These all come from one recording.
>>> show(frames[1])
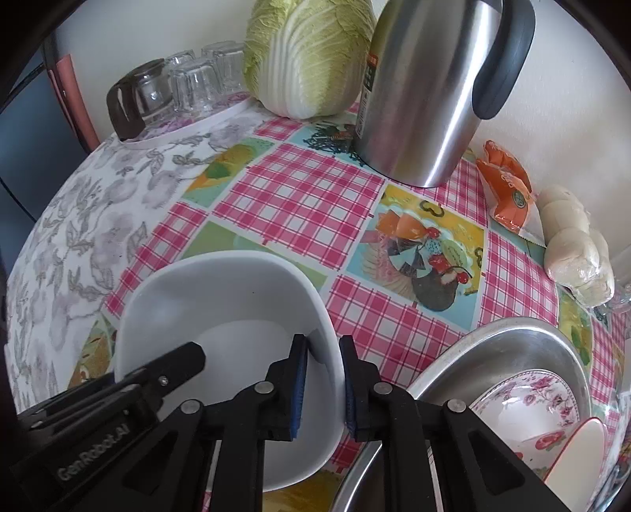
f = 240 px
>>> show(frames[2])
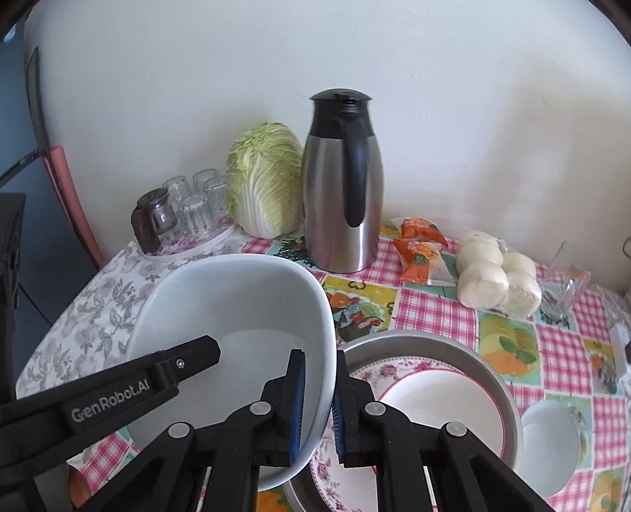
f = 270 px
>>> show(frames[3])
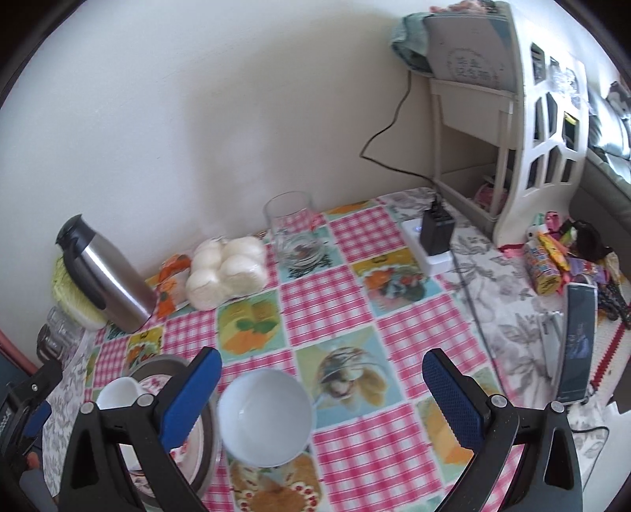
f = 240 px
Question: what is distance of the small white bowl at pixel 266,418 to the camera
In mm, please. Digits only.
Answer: 246

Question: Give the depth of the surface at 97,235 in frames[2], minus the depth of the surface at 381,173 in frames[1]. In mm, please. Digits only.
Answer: 901

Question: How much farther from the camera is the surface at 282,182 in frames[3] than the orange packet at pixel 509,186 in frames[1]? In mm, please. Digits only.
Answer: 322

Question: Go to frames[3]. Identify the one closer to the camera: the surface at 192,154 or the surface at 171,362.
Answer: surface at 171,362

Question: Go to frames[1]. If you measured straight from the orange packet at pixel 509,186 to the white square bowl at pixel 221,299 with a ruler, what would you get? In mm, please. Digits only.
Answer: 289

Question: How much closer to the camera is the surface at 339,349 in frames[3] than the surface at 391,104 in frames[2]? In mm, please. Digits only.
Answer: 100

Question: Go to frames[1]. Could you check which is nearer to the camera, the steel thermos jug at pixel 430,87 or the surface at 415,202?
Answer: steel thermos jug at pixel 430,87

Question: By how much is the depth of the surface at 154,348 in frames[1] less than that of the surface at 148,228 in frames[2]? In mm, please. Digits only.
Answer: 358

